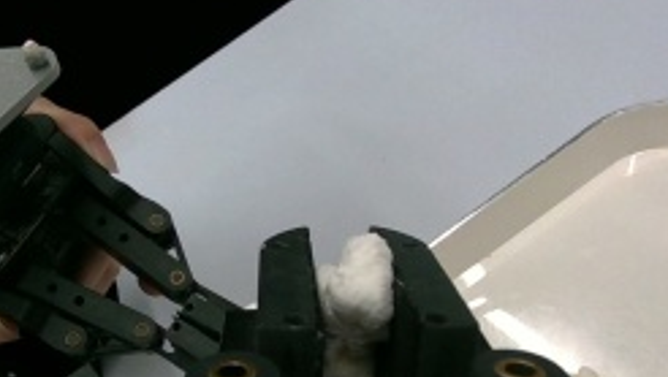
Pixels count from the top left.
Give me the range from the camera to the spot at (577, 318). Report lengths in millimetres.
202
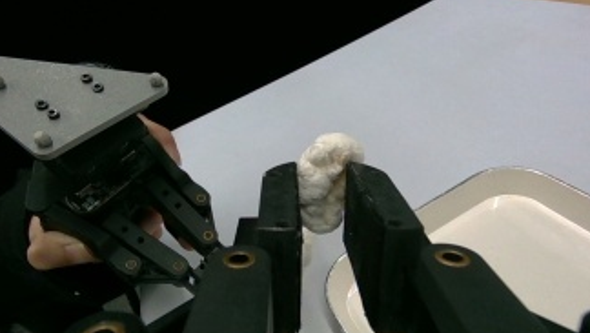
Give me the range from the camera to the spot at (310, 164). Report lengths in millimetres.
115
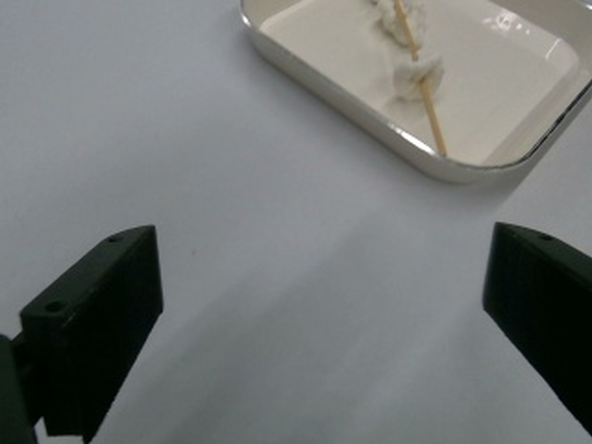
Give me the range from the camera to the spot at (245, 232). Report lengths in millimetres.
147
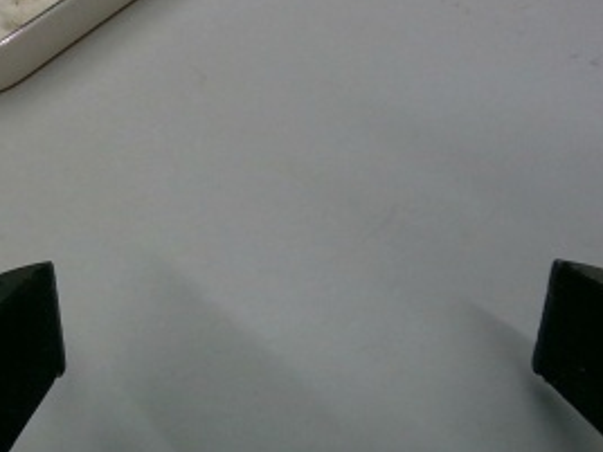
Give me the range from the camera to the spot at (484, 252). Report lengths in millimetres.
119
